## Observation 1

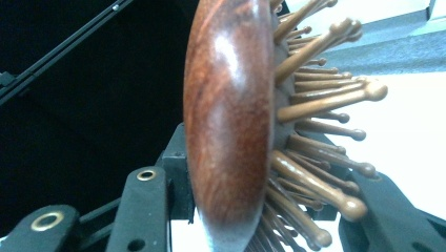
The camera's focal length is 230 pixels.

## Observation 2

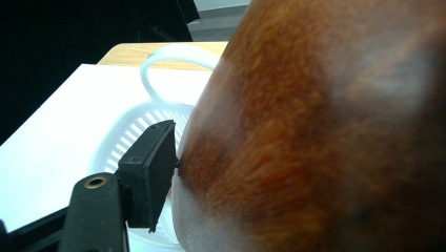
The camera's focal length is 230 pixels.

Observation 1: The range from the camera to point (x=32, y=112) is 0.917 metres.
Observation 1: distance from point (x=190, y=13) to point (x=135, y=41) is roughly 0.372 metres
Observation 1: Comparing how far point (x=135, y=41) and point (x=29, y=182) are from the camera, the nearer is point (x=29, y=182).
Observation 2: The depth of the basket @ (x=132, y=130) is 0.196 metres.
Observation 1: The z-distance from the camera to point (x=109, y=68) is 1.079 metres.
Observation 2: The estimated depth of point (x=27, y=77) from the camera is 0.984 metres.
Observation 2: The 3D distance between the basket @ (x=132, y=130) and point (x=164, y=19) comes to 1.504 metres.
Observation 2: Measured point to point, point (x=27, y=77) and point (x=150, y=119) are 1.128 metres apart.
